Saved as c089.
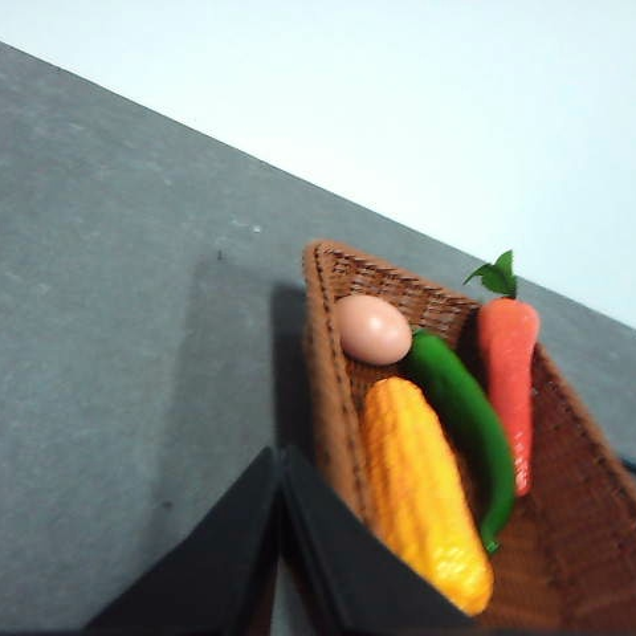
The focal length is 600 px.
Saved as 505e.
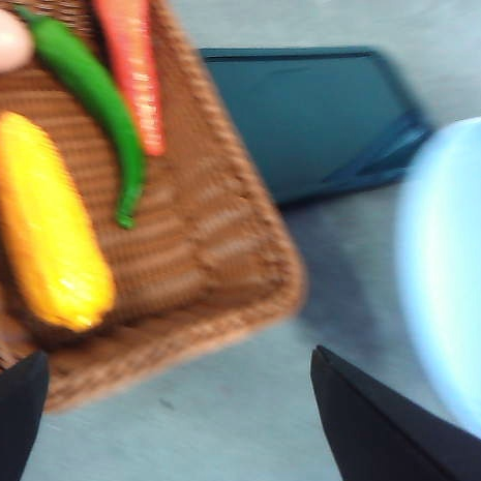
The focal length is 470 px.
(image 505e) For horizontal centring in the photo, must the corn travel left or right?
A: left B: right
B
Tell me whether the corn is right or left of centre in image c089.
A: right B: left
A
